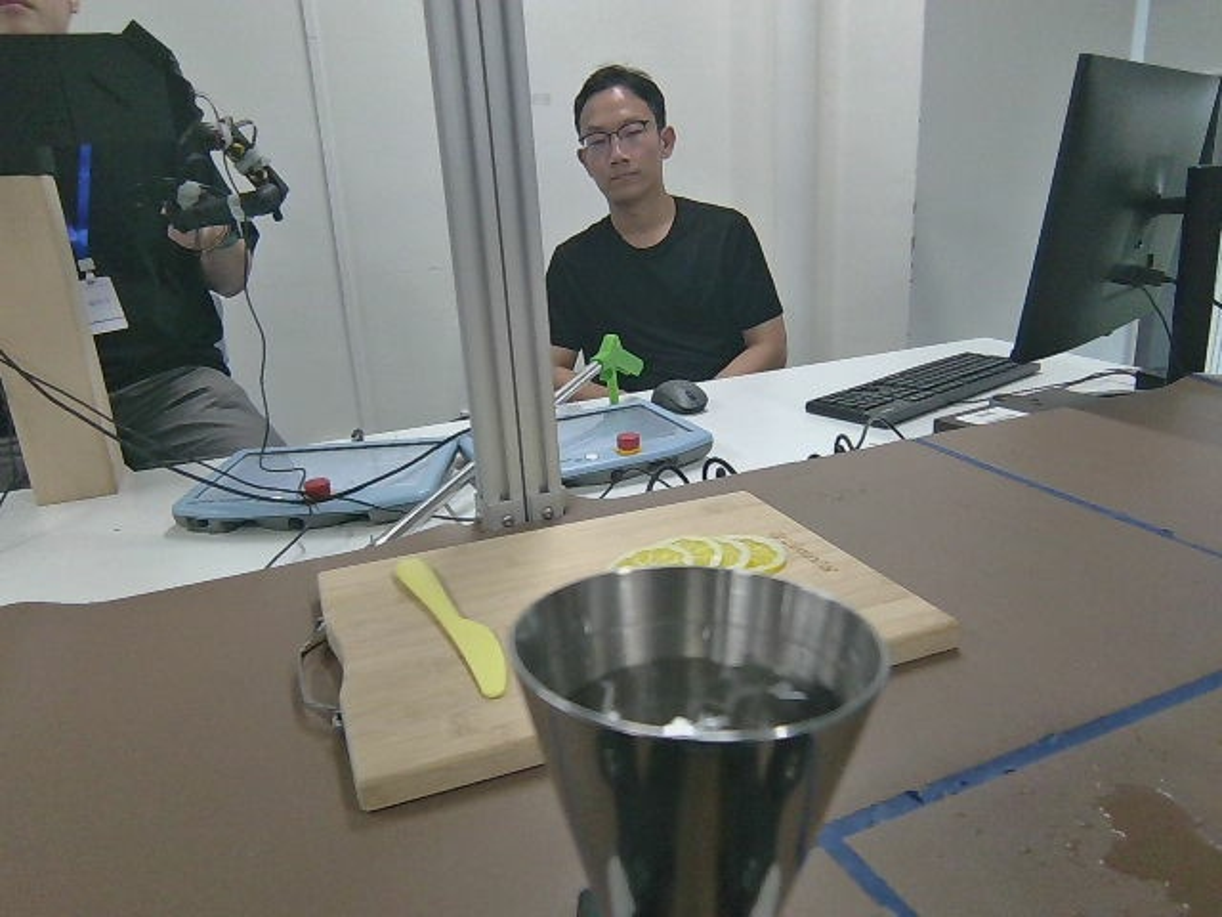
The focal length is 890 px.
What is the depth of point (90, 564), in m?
0.933
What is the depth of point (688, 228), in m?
1.846
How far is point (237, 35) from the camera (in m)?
2.188
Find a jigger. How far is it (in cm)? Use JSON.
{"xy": [695, 755], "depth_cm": 9.5}
